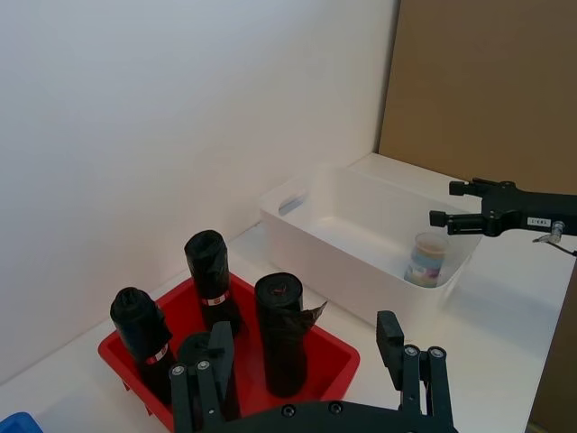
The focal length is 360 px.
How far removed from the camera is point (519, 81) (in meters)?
0.703

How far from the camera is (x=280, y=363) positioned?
1.186ft

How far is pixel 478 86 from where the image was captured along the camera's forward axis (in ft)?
2.477

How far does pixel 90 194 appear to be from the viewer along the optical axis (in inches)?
16.70

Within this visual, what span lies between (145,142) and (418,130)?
665mm

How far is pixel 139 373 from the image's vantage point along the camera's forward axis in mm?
369

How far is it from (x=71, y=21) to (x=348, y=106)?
582mm

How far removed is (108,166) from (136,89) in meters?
0.098

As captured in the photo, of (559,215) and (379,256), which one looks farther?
(379,256)

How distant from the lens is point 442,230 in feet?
1.839

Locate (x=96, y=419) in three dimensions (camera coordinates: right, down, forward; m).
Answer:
(-0.216, 0.232, 0.393)

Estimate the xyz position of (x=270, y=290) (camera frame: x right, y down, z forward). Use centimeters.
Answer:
(-1.8, 7.4, 33.4)

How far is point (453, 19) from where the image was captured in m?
0.740

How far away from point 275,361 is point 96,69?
363 mm

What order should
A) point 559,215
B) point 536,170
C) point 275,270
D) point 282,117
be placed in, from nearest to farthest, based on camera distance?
point 559,215, point 275,270, point 282,117, point 536,170

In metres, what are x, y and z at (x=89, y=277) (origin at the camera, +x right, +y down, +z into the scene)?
(-0.263, 0.087, 0.463)

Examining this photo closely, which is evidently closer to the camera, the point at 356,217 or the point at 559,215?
the point at 559,215

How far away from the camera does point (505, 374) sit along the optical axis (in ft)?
1.413

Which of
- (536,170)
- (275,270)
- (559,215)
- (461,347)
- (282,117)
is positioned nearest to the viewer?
(559,215)

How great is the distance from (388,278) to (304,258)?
0.454ft

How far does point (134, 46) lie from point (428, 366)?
428 millimetres

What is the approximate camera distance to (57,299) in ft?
1.443

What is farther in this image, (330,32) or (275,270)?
(330,32)
